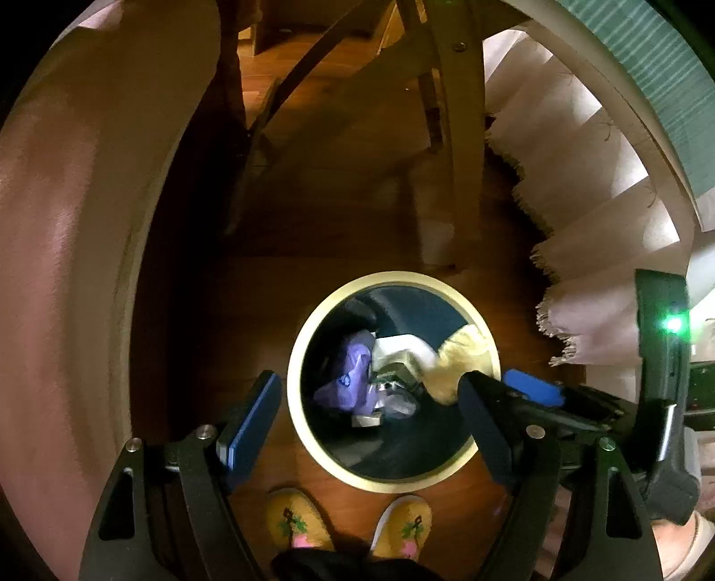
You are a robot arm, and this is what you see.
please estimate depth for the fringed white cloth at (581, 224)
The camera is 40.9 centimeters from the fringed white cloth at (581, 224).
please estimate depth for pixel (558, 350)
The camera is 56.8 centimeters from pixel (558, 350).
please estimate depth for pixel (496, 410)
The camera is 8.3 centimeters from pixel (496, 410).
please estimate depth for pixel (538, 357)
The camera is 55.0 centimeters from pixel (538, 357).
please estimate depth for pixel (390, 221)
The camera is 53.1 centimeters from pixel (390, 221).
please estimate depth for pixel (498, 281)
The camera is 56.6 centimeters from pixel (498, 281).
